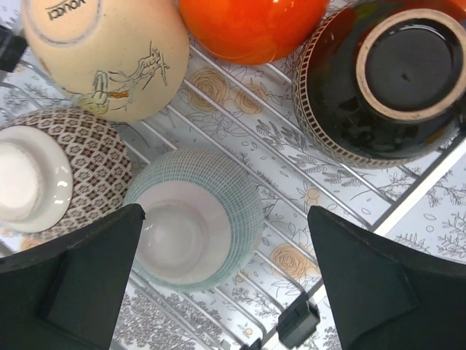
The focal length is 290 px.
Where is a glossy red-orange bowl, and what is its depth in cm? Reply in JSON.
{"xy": [251, 22], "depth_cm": 15.4}
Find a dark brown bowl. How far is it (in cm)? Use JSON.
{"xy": [382, 80], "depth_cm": 14.3}
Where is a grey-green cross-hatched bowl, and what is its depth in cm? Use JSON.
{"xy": [196, 219], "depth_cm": 17.2}
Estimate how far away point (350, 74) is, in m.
0.148
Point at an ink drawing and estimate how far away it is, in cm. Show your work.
Position in the image: (119, 94)
Endpoints: (80, 105), (165, 61)
Apparent size = √((165 - 80)² + (105 - 61)²) = 96 px
Actual size ≈ 6.3 cm
Depth = focal length · actual size / apparent size = 290 · 6.3 / 96 = 19.0 cm
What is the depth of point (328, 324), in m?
0.288
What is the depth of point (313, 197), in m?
0.266
